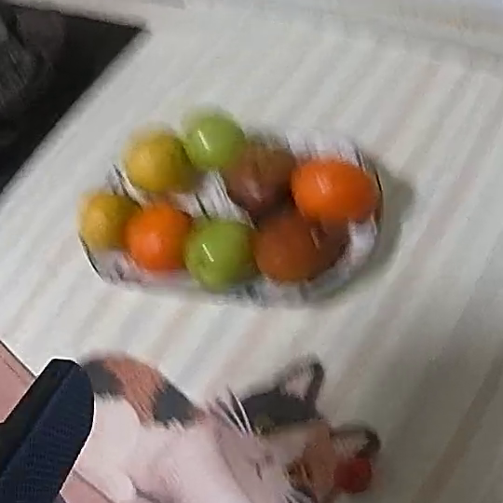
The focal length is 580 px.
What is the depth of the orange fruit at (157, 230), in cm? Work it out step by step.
Real span ≈ 5.7 cm
Edge pixels: (149, 271), (163, 203)
Span in the image = √((163 - 149)² + (271 - 203)²) = 69 px
Depth = focal length × real span / span in the image = 580 × 5.7 / 69 = 47.9 cm
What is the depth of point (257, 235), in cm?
43.3
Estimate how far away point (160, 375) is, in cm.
44.4
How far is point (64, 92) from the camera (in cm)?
68.3
